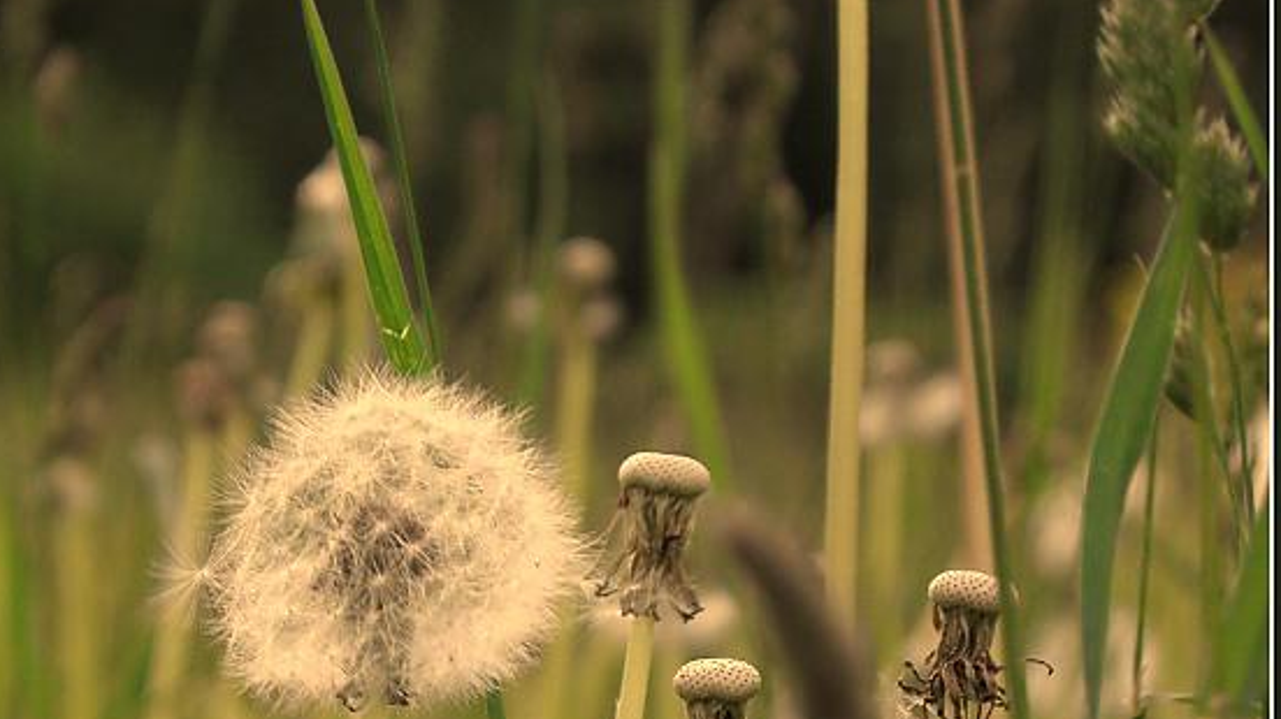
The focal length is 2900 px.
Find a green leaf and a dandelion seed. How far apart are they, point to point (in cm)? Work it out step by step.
Green leaf: pixel (363, 207), depth ≈ 34.8 cm
Dandelion seed: pixel (391, 550), depth ≈ 37.6 cm
Gap across the image ≈ 4.0 cm
Depth gap = 37.6 − 34.8 = 2.8 cm
Distance = √(gap across the image² + depth gap²) = √(4.0² + 2.8²) = 4.9 cm
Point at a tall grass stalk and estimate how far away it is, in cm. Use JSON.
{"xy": [848, 599], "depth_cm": 37.8}
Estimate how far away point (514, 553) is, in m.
0.38
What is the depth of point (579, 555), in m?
0.38
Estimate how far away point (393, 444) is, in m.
0.38
